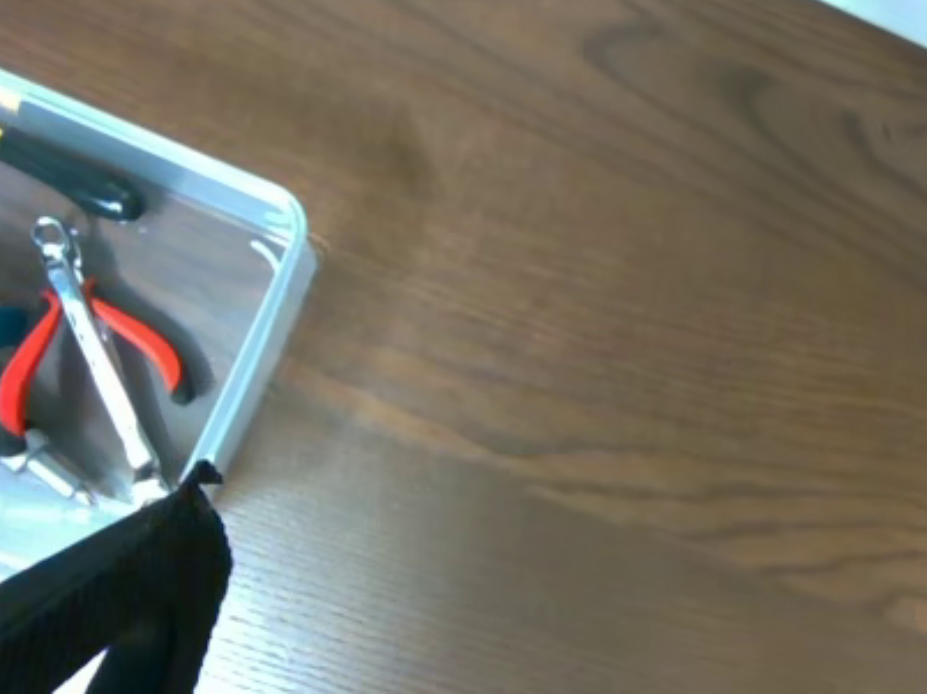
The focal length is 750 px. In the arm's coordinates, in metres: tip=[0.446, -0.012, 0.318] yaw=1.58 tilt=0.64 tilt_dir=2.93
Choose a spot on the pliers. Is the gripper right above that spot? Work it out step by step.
Pliers: pixel (72, 305)
Going straight down, the gripper lands at: (481, 449)
Offset right in the picture ≈ -0.211 m
Offset up in the picture ≈ 0.071 m
Picture right, in the arm's axes = (cos(yaw), sin(yaw)) = (cos(1.58), sin(1.58)) = (-0.009, 1.000)
Picture up, in the arm's axes = (-sin(yaw), cos(yaw)) = (-1.000, -0.009)
Move = offset right × picture right + offset up × picture up = -0.211 × (-0.009, 1.000) + 0.071 × (-1.000, -0.009) = (-0.069, -0.212) m
New position = tip + move = (0.446, -0.012) + (-0.069, -0.212) = (0.377, -0.224) m
Distance to move = √((-0.069)² + (-0.212)²) = 0.223 m
Lined up (within 0.02 m)? 0.223 ≥ 0.02, so no
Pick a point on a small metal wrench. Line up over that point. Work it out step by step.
Small metal wrench: pixel (54, 236)
Going straight down, the gripper lands at: (481, 449)
Offset right in the picture ≈ -0.232 m
Offset up in the picture ≈ 0.109 m
Picture right, in the arm's axes = (cos(yaw), sin(yaw)) = (cos(1.58), sin(1.58)) = (-0.009, 1.000)
Picture up, in the arm's axes = (-sin(yaw), cos(yaw)) = (-1.000, -0.009)
Move = offset right × picture right + offset up × picture up = -0.232 × (-0.009, 1.000) + 0.109 × (-1.000, -0.009) = (-0.107, -0.233) m
New position = tip + move = (0.446, -0.012) + (-0.107, -0.233) = (0.339, -0.245) m
Distance to move = √((-0.107)² + (-0.233)²) = 0.256 m
Lined up already (within 0.02 m)? 0.256 ≥ 0.02, so no
